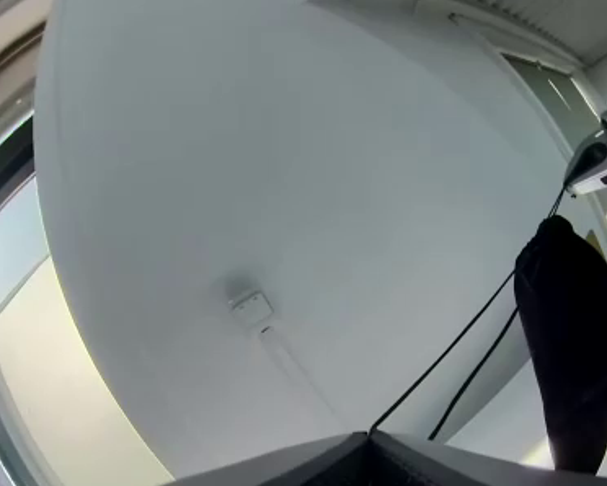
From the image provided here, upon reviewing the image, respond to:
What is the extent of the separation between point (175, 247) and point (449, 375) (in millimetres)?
780

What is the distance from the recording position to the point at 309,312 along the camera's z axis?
1.834 ft

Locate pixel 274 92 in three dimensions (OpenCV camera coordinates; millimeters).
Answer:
(-103, -470, 763)

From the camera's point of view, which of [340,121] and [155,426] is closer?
[155,426]

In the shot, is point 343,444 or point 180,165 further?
point 180,165

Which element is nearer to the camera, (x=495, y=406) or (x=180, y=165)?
(x=495, y=406)

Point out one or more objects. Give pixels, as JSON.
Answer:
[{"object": "bag", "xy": [575, 344]}]

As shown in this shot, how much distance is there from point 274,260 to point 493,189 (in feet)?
2.71

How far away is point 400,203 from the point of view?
2.245ft

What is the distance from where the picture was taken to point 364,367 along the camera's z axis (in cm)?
52.2

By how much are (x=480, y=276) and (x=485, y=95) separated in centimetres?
100.0

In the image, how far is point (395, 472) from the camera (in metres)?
0.06

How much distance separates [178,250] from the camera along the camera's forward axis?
0.58 meters

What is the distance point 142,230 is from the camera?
586 millimetres

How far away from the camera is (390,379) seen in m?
0.51

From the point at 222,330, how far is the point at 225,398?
15.3cm

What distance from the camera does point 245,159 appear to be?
26.53 inches

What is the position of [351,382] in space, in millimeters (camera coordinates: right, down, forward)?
(103, 327, 507)
